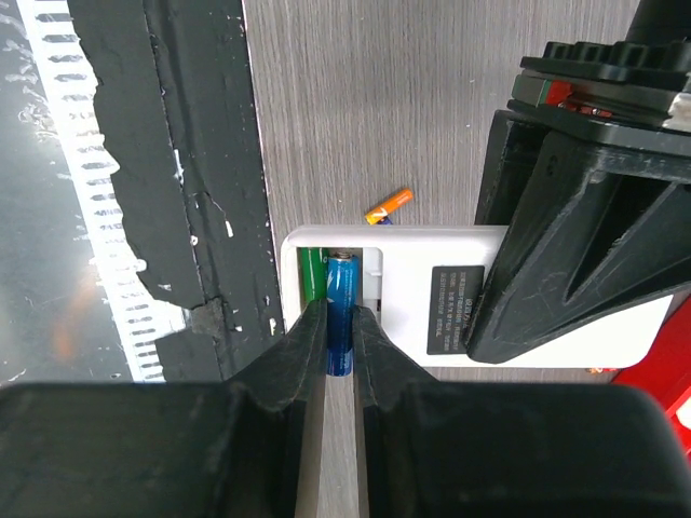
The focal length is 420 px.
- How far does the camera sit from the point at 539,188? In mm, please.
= 112
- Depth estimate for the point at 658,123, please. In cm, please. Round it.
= 9
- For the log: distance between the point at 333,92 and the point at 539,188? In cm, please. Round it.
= 23
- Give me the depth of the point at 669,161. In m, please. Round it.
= 0.09
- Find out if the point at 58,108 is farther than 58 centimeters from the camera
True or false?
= false
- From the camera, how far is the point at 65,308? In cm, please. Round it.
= 31
